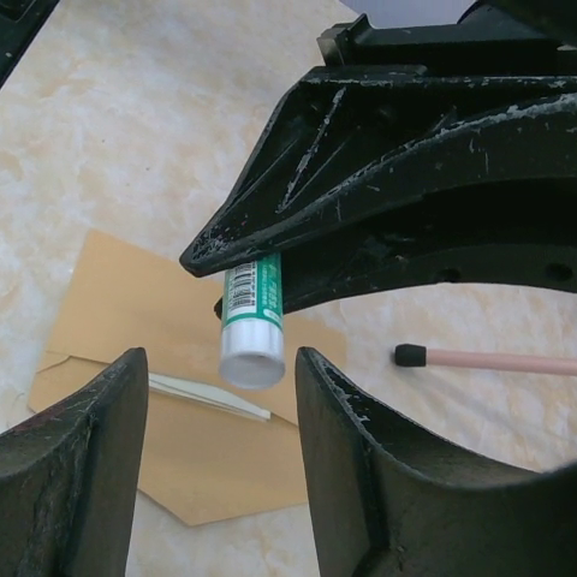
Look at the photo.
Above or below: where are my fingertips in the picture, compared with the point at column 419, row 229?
Below.

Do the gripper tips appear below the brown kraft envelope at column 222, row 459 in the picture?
No.

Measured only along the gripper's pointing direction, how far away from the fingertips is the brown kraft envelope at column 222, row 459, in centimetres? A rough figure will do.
5 cm.

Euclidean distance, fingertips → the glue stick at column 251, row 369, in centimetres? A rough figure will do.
1 cm.

